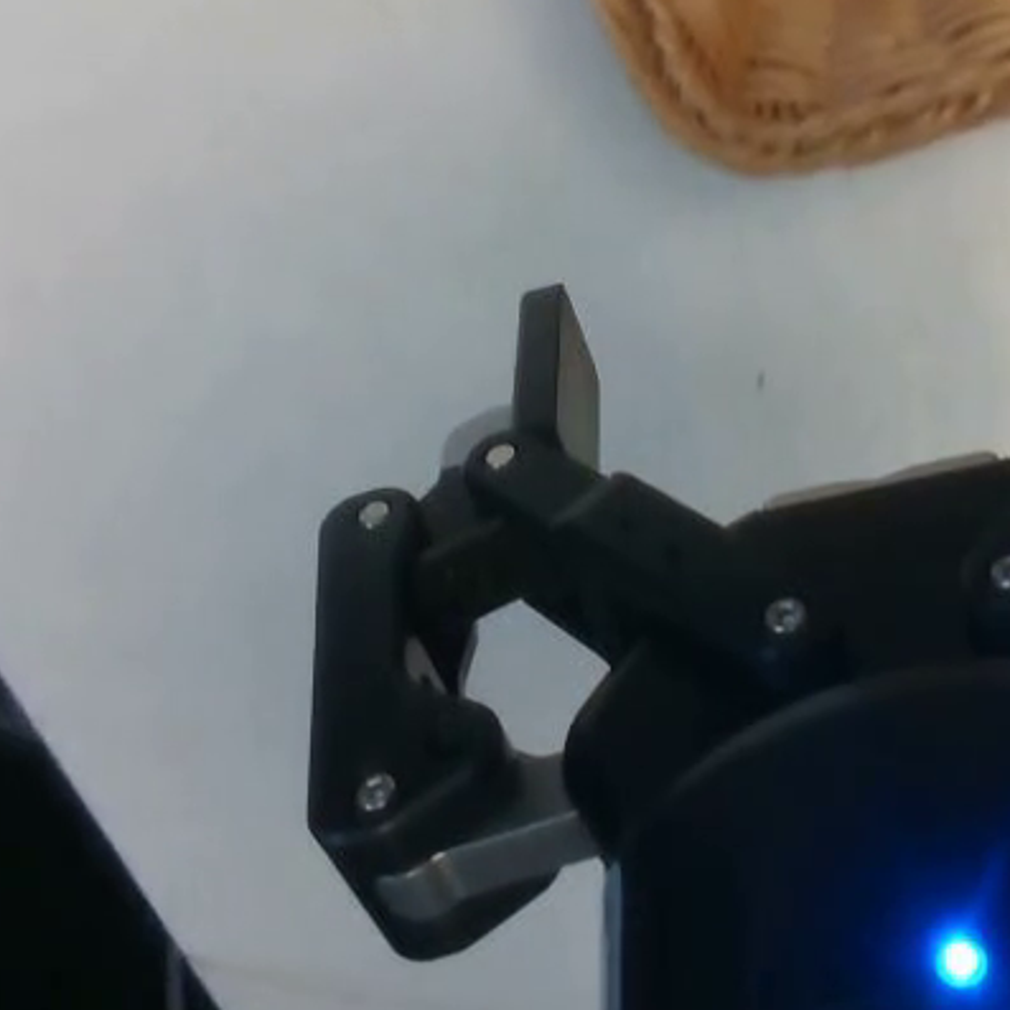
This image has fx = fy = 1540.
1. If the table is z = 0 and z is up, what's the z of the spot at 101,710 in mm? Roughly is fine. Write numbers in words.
Zero millimetres
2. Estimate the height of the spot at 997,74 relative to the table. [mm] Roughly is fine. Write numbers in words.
Sixty-seven millimetres
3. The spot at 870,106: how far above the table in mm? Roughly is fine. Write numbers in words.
Sixty-six millimetres
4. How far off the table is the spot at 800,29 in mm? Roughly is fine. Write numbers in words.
Thirty-seven millimetres
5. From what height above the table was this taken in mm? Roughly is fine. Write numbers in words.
Three hundred eighty-four millimetres
